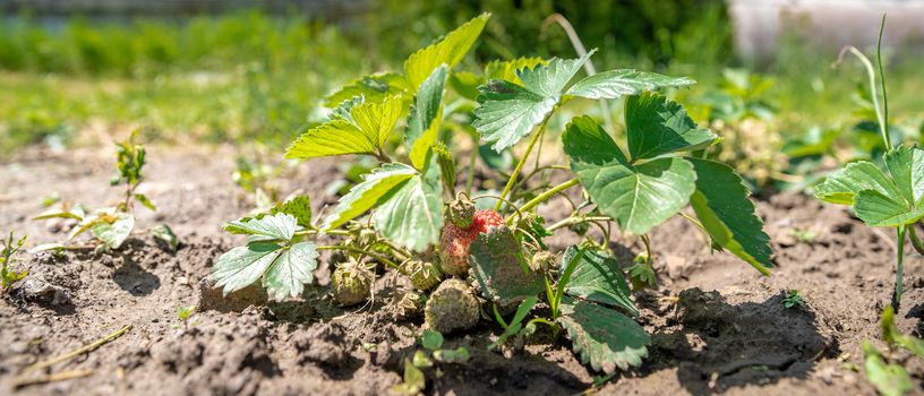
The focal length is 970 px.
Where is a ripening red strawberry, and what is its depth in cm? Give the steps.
Pixel: (463, 241)
Edges: (442, 266), (492, 211)
Apparent span = √((492 - 442)² + (266 - 211)²) = 74 px
Actual span ≈ 3.2 cm
Depth = focal length × actual span / apparent span = 970 × 3.2 / 74 = 41.9 cm
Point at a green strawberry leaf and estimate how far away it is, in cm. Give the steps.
Pixel: (626, 179)
Edges: (562, 139), (678, 209)
Apparent span = √((678 - 562)² + (209 - 139)²) = 135 px
Actual span ≈ 5.4 cm
Depth = focal length × actual span / apparent span = 970 × 5.4 / 135 = 38.8 cm
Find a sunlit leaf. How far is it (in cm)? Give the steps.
Pixel: (624, 84)
Edges: (569, 89), (695, 82)
Apparent span = √((695 - 569)² + (89 - 82)²) = 126 px
Actual span ≈ 5.2 cm
Depth = focal length × actual span / apparent span = 970 × 5.2 / 126 = 40.0 cm
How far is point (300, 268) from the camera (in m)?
0.402
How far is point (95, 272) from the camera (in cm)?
47.1
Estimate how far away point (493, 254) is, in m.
0.411
